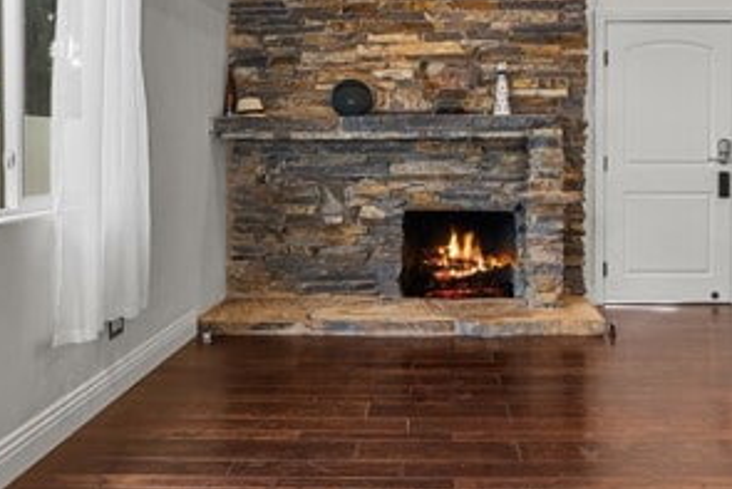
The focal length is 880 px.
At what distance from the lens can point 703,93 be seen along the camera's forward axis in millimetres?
5848

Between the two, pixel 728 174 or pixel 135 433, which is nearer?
pixel 135 433

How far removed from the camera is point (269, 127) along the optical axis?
534 centimetres

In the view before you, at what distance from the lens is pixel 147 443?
3386 millimetres

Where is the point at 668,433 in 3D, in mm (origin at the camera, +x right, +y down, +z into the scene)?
(1165, 717, 3412)

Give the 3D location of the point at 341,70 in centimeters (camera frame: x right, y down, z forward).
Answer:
(-16, -114, 566)

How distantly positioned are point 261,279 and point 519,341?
5.78ft

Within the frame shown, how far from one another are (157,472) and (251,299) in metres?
2.58

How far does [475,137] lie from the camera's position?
5.50 metres

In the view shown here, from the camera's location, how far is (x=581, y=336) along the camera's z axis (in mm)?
5051

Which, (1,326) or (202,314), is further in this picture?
(202,314)

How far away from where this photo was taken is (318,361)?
15.0ft

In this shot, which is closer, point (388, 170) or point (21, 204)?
point (21, 204)

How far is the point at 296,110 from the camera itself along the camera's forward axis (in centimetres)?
567

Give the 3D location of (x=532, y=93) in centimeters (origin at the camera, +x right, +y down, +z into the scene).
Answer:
(110, -100, 568)

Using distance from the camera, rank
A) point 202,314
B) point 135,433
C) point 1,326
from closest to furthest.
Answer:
point 1,326
point 135,433
point 202,314

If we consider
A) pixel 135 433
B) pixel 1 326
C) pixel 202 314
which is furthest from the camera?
pixel 202 314

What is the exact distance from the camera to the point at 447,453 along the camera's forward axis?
3245 mm

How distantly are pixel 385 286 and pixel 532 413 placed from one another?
2.16 metres

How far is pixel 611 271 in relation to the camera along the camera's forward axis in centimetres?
602

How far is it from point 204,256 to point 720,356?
115 inches

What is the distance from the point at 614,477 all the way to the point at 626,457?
197mm

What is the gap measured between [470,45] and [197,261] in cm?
221
